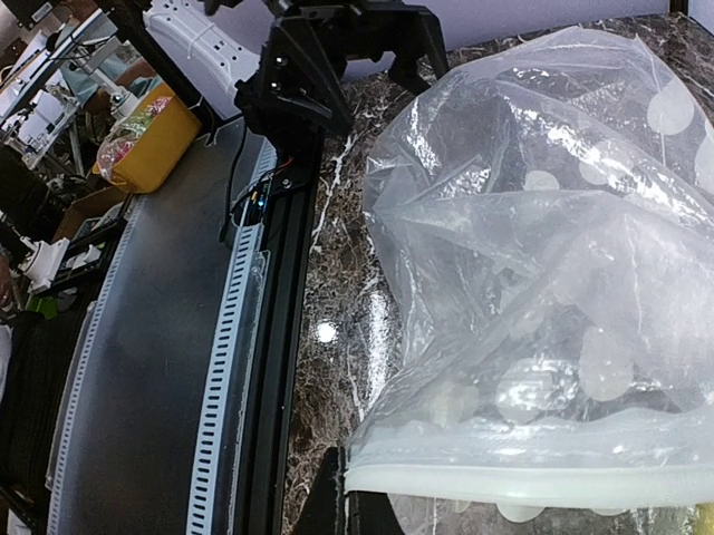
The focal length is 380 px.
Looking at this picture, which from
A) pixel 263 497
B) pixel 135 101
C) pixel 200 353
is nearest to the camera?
pixel 263 497

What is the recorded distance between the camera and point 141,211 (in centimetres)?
75.6

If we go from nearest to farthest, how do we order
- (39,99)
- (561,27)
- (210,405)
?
(210,405) < (561,27) < (39,99)

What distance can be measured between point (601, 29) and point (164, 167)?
2.918 ft

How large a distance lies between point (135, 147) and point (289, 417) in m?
0.626

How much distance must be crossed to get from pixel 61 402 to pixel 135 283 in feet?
0.937

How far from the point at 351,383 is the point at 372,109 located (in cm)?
42.1

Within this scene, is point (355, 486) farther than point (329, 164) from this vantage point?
No

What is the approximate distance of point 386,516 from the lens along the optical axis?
62mm

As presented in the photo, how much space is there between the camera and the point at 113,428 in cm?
46.0

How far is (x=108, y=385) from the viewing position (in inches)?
20.18

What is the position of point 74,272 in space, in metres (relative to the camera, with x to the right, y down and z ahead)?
(-0.635, 0.010, 0.735)

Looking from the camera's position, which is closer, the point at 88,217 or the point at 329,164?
the point at 329,164

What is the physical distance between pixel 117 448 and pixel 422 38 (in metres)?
0.604

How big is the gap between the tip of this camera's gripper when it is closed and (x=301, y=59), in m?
0.205

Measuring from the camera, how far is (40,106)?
2.868 m

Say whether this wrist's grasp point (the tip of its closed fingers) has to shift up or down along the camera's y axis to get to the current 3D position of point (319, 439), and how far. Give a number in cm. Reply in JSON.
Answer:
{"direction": "down", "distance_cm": 11.0}

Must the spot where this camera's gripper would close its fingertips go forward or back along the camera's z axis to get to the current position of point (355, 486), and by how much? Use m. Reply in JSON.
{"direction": "back", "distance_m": 0.019}

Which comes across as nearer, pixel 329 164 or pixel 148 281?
pixel 329 164

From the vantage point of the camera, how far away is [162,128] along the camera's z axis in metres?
0.711

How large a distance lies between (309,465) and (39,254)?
0.917 metres

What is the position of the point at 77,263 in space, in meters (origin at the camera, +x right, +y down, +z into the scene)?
(-0.646, -0.011, 0.762)

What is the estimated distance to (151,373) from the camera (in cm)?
47.9

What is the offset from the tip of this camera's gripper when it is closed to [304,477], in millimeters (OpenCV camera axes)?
(-41, 146, 229)

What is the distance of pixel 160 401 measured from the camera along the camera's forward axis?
446 millimetres

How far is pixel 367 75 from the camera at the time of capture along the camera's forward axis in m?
0.647

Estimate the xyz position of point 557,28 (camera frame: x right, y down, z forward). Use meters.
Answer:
(0.362, -0.413, 0.499)
